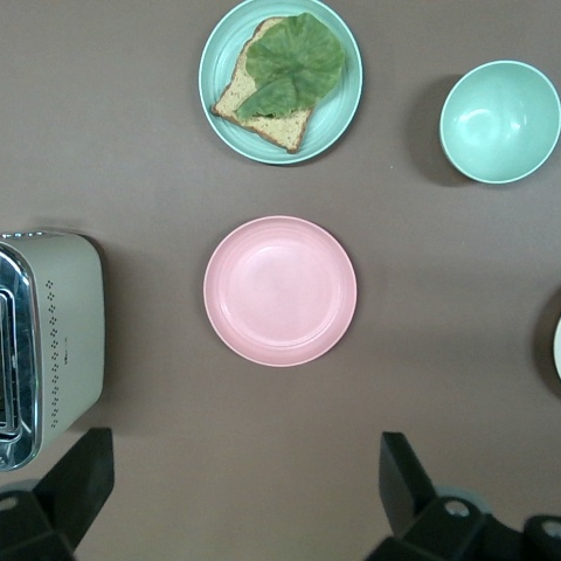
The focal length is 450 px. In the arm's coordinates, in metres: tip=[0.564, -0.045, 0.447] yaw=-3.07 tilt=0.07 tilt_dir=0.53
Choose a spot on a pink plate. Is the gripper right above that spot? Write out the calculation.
Pink plate: at (278, 277)
Going straight down, the gripper lands at: (289, 292)
Error right in the image: about -0.014 m
Error up in the image: about 0.020 m
Image right, in the arm's axes = (cos(yaw), sin(yaw)) = (cos(-3.07), sin(-3.07)) = (-0.997, -0.072)
Image up, in the arm's axes = (-sin(yaw), cos(yaw)) = (0.072, -0.997)
Move = error right * image right + error up * image up = -0.014 * (-0.997, -0.072) + 0.020 * (0.072, -0.997) = (0.015, -0.019) m
New position = tip + move = (0.564, -0.045) + (0.015, -0.019) = (0.579, -0.064) m
Length of the move = sqrt(0.015^2 + (-0.019)^2) = 0.024 m
Lined up (within 0.02 m)? 0.024 >= 0.02, so no
